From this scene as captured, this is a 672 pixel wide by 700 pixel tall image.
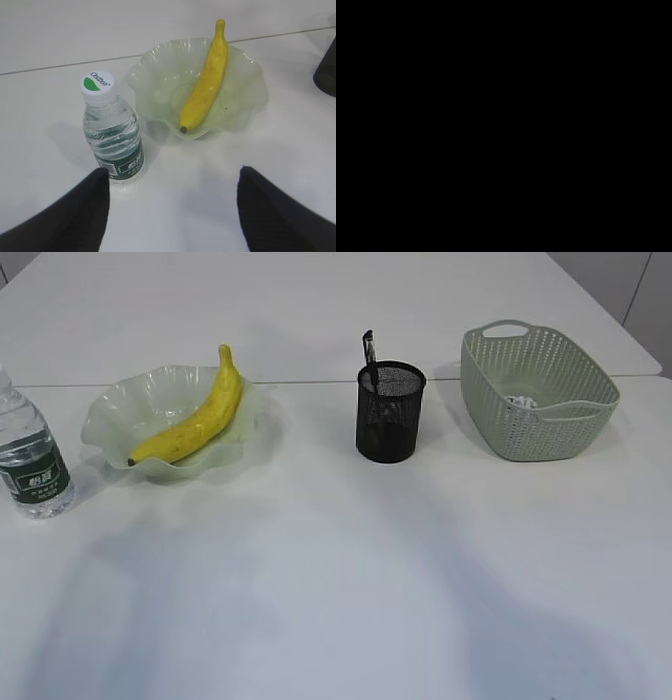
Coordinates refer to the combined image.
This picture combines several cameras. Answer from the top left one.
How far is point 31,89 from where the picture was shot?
1.532ft

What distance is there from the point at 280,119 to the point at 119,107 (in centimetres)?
29.3

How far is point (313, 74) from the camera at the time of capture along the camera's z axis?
1.608ft

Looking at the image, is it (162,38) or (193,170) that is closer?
(193,170)

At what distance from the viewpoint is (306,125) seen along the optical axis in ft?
1.382

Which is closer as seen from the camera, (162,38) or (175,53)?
(175,53)

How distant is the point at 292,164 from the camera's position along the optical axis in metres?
0.377

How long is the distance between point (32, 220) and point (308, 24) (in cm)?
68.1

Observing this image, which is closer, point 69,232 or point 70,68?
point 69,232

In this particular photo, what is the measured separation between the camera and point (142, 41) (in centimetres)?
56.0

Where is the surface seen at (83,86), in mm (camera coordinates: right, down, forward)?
(-75, -27, 226)

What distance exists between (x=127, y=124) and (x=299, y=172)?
0.260 m

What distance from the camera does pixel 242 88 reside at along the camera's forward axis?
43.6cm

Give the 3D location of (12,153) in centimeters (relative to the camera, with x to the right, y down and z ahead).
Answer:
(-23.1, 5.3, 38.7)

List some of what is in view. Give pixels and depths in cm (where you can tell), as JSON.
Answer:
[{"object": "pale green ruffled plate", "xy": [244, 94], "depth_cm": 42.8}, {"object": "clear plastic water bottle", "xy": [111, 131]}]

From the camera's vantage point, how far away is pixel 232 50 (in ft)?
1.499

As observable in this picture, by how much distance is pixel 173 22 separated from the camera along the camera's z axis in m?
0.605

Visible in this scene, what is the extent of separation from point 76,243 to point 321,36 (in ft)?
2.118
